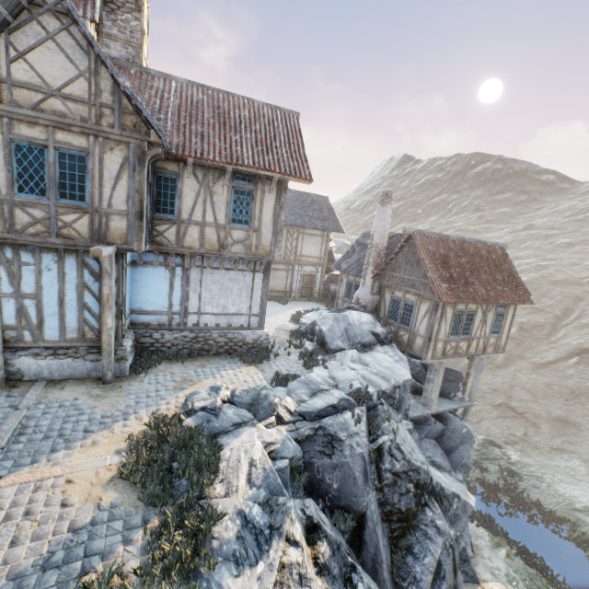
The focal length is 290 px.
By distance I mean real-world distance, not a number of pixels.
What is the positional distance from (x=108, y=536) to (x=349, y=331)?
439 inches

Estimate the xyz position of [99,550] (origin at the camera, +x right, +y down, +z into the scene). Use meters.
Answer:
(-2.93, 3.86, 4.43)

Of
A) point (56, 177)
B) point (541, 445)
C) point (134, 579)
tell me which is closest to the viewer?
point (134, 579)

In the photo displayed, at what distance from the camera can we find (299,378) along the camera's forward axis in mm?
9797

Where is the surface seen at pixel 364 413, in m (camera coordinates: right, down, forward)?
(2.08, 3.53, 8.72)

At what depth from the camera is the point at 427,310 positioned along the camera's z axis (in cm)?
1409

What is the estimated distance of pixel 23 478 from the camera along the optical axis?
5.43 meters

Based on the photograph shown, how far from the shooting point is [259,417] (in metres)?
7.75

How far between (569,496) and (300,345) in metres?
21.5

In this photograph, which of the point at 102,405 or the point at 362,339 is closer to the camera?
the point at 102,405

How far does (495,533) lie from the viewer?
52.2 feet

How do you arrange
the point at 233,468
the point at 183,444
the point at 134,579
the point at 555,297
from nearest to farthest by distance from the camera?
the point at 134,579, the point at 233,468, the point at 183,444, the point at 555,297

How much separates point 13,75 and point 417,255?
15.1m

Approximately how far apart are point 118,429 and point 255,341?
5.90 meters

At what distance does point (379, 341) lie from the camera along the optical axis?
48.3 ft

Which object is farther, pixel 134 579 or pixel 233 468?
pixel 233 468

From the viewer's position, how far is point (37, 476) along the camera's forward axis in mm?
5504

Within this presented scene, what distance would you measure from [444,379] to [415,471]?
9621 millimetres

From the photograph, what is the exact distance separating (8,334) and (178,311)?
4.59 meters

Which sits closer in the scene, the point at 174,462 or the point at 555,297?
the point at 174,462

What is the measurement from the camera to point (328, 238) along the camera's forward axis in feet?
79.0

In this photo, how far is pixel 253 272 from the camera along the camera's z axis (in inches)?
459

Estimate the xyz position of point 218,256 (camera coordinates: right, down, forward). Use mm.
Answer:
(-2743, -1380, 10641)
